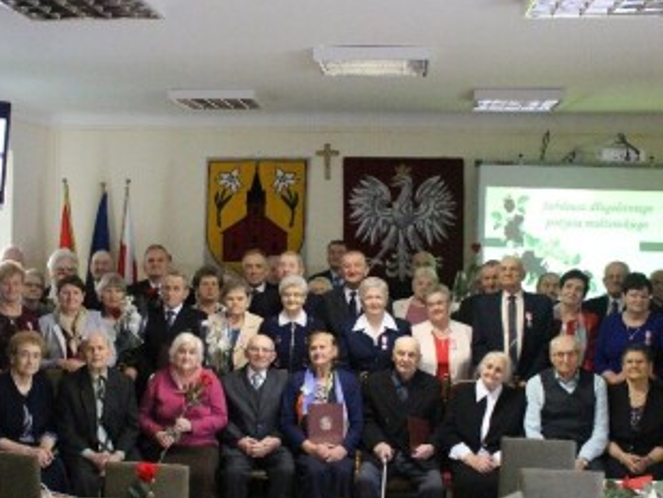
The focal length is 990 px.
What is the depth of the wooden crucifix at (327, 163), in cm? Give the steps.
Edge pixels: (327, 142), (327, 180)
Actual size: about 38.2 cm
Size in pixels = 180 - 142 = 38 px
Depth = focal length * actual size / size in pixels = 990 * 38.2 / 38 = 995.2 cm
